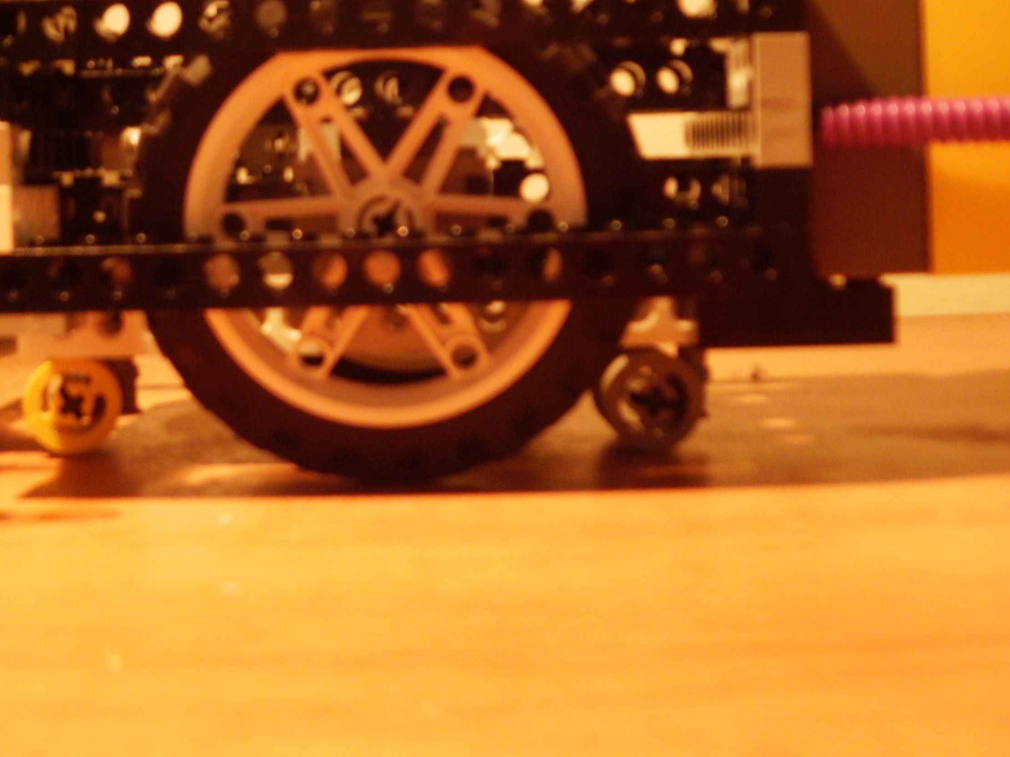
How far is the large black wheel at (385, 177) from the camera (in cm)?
26.5
